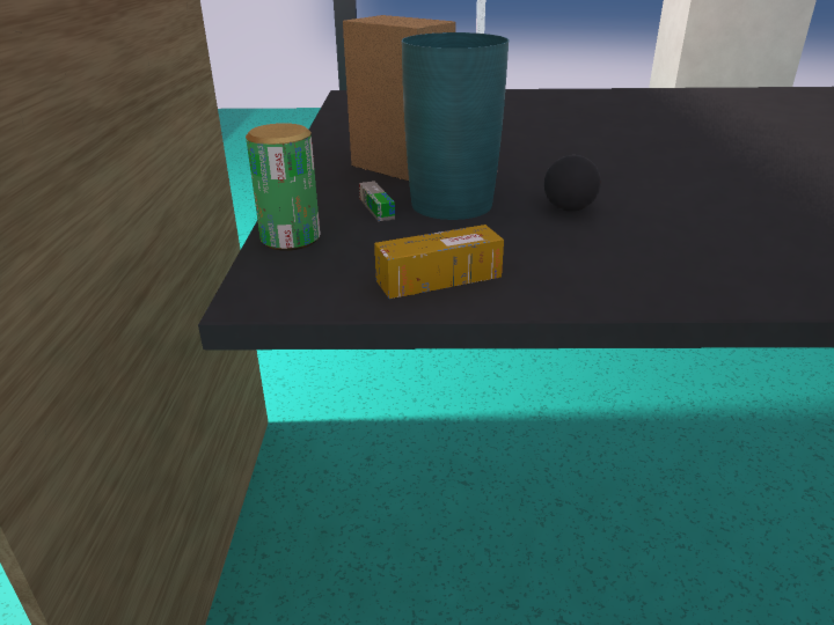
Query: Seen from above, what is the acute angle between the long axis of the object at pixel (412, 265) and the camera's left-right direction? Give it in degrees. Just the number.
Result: 21
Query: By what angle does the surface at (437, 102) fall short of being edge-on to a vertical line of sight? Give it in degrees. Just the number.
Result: 1
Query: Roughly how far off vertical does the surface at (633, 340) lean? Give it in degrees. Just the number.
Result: 0
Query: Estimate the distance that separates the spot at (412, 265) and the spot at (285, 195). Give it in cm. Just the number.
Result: 17
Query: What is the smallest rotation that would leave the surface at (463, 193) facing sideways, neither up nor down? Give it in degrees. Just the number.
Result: 5
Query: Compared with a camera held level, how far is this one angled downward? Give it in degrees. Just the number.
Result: 31
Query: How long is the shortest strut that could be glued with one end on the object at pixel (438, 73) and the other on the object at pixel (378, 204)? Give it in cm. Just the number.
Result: 3
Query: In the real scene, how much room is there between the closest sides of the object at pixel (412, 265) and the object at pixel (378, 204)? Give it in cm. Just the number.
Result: 14
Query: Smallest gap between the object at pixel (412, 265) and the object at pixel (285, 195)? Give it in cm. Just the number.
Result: 11
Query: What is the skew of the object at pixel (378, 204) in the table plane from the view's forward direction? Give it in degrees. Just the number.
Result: 20
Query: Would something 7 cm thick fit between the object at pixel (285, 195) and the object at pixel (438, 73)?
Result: yes
